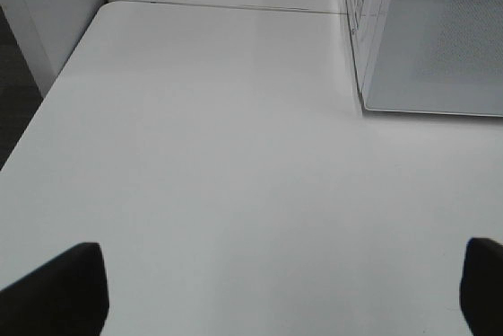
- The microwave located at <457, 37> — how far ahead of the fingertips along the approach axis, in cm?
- 37.0 cm.
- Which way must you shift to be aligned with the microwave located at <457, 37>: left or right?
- Right.
